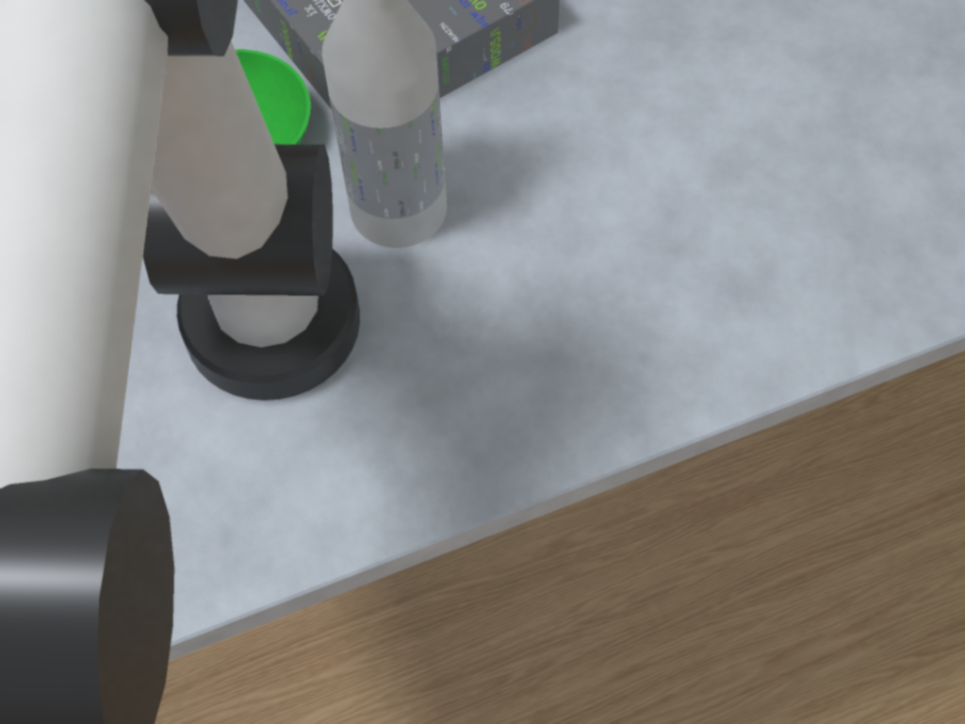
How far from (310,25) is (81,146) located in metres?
0.621

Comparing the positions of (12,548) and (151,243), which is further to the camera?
(151,243)

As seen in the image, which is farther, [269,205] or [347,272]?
[347,272]

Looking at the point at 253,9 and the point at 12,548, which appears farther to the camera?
the point at 253,9

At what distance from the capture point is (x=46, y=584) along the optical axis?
1.466 feet

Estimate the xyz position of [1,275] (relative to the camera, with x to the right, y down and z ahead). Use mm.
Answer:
(-170, -31, 499)

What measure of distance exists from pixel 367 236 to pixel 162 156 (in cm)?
36.2

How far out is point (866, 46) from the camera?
1.169 m

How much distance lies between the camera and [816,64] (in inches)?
45.72

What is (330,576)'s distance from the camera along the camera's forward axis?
3.153 ft

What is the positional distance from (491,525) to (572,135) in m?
0.337

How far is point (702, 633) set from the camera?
5.838ft

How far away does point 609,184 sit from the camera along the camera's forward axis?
110.9cm

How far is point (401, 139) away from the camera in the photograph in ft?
3.170

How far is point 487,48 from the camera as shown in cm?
113.7

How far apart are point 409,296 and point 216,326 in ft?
0.483

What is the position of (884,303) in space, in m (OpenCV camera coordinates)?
(0.301, -0.044, 1.054)

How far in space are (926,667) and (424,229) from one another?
1024 millimetres

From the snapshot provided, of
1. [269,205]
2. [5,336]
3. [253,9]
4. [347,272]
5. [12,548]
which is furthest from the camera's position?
[253,9]

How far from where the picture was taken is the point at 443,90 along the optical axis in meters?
1.145

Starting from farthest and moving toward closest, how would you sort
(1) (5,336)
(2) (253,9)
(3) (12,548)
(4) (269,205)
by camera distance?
1. (2) (253,9)
2. (4) (269,205)
3. (1) (5,336)
4. (3) (12,548)

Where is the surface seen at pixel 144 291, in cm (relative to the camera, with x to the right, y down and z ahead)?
(-25.6, -5.3, 107.0)

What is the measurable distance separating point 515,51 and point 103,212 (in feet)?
2.267
